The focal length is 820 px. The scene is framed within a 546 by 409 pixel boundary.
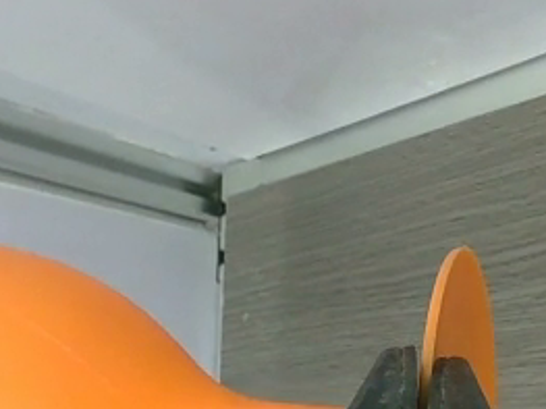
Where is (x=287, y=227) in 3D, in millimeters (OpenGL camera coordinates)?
(8, -12, -423)

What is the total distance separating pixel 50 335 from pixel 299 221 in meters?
0.246

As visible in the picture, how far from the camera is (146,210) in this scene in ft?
1.630

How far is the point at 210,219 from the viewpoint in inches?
19.59

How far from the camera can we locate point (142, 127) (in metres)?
0.447

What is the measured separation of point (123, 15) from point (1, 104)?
0.370 ft

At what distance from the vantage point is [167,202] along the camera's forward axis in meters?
0.497

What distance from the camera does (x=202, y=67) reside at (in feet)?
1.240

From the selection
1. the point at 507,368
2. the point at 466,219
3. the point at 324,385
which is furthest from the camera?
the point at 324,385

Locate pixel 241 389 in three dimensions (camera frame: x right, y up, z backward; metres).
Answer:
(-0.016, -0.095, -0.421)

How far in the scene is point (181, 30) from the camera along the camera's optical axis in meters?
0.348

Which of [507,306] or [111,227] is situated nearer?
[507,306]

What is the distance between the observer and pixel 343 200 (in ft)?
1.297

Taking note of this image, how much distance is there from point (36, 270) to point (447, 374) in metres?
0.104

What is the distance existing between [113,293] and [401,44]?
196 millimetres

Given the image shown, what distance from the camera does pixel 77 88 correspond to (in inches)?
15.98

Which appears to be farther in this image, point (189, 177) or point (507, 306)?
point (189, 177)

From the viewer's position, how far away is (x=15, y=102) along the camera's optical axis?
1.394 ft

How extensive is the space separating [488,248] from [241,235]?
16.3 cm

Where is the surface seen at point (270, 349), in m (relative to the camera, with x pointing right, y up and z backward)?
(-0.001, -0.073, -0.412)

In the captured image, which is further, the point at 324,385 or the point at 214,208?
the point at 214,208

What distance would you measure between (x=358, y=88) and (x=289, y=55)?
41mm

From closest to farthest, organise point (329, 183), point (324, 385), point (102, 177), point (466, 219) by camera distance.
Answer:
1. point (466, 219)
2. point (324, 385)
3. point (329, 183)
4. point (102, 177)
